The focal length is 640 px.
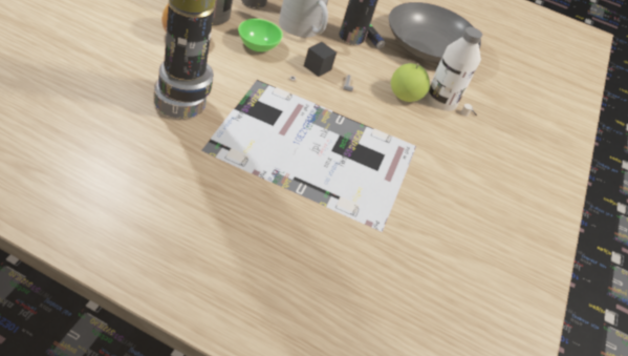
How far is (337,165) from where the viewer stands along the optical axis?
1018 mm

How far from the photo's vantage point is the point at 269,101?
1.087 m

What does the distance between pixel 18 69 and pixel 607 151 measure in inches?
80.05

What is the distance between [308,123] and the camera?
1071 mm

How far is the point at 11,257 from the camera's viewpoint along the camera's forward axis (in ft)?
4.998

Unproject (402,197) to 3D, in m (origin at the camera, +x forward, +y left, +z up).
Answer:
(1.003, -0.135, -0.030)

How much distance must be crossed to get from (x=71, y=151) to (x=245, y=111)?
287mm

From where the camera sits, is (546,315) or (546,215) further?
(546,215)

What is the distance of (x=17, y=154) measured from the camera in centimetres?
88.6

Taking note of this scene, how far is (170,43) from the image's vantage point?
924mm

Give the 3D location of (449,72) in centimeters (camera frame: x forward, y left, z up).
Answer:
(112.4, -23.3, 18.1)

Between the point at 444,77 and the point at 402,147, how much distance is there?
157mm

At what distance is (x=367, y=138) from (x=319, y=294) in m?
0.329

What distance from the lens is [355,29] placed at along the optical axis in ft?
4.022

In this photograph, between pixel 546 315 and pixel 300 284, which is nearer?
pixel 300 284

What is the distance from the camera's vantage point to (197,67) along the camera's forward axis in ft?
3.128

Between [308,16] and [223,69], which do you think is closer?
[223,69]
